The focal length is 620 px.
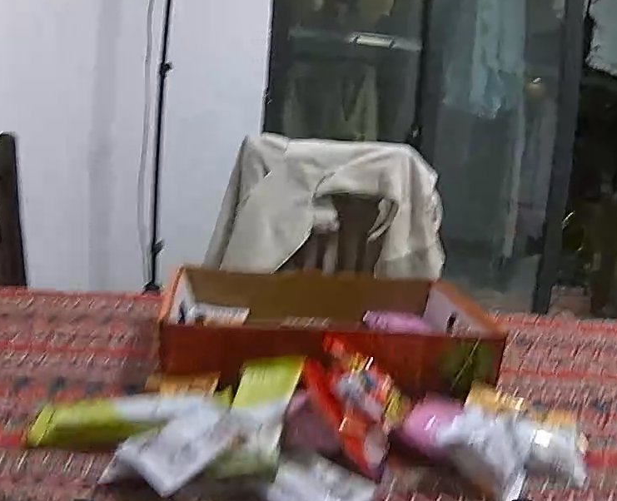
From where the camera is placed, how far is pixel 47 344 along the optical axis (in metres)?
0.64

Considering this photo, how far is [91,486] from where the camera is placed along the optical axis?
0.38 m

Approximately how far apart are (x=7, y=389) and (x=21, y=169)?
3.449 ft

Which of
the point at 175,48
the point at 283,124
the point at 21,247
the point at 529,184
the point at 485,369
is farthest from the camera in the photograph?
the point at 529,184

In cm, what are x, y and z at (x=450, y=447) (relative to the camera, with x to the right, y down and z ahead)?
(9.9, 13.4, 40.8)

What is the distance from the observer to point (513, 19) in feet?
7.54

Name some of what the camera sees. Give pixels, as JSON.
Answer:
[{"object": "box", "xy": [333, 330]}]

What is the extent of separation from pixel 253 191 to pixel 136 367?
3.053ft

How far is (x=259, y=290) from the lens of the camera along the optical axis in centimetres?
76.0

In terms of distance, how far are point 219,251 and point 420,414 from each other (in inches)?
42.89

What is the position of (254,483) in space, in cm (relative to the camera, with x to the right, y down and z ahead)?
(-3.6, 15.1, 38.4)

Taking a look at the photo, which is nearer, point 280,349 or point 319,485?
point 319,485

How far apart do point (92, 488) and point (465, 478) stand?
268 millimetres

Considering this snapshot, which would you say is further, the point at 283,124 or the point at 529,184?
the point at 529,184

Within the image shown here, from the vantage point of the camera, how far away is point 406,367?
1.854 feet

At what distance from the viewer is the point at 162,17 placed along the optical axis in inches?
74.91

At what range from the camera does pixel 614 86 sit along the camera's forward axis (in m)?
3.10

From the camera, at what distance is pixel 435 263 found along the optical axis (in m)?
1.53
